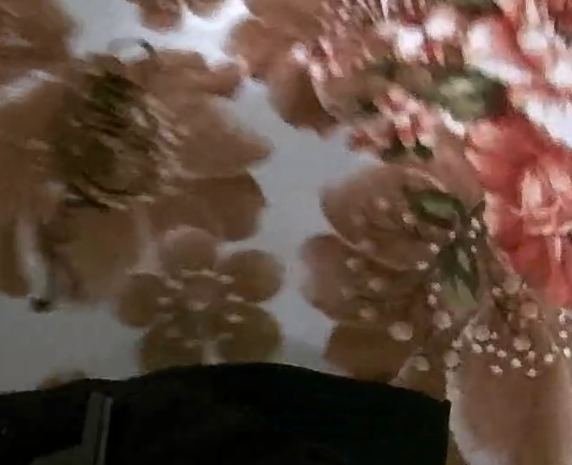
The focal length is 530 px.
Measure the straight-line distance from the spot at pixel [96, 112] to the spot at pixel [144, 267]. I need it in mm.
About 127 millimetres.
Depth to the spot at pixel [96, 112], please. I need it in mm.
339 millimetres or so.
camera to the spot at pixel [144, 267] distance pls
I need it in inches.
11.2 inches or so.
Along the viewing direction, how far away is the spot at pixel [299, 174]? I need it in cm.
The depth is 31.1 centimetres.
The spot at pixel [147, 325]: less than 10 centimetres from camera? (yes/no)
no
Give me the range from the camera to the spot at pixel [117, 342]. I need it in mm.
262 millimetres.
